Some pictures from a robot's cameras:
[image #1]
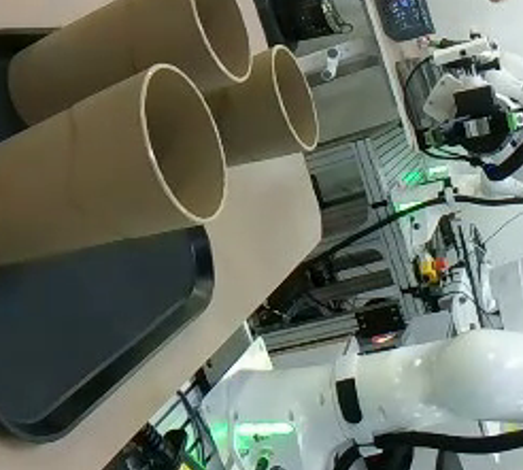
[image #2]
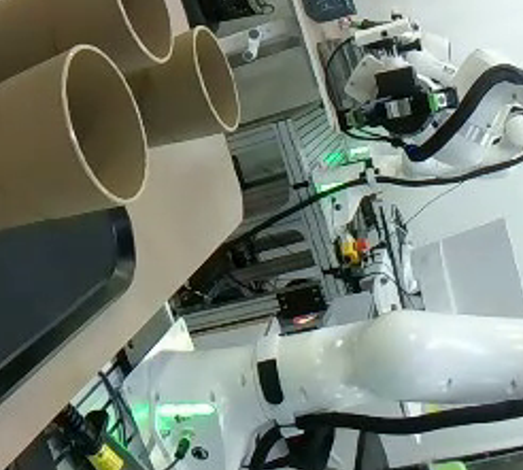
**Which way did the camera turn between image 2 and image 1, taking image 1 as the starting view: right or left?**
right

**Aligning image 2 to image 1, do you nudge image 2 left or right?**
right

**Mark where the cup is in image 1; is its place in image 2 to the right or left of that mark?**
left

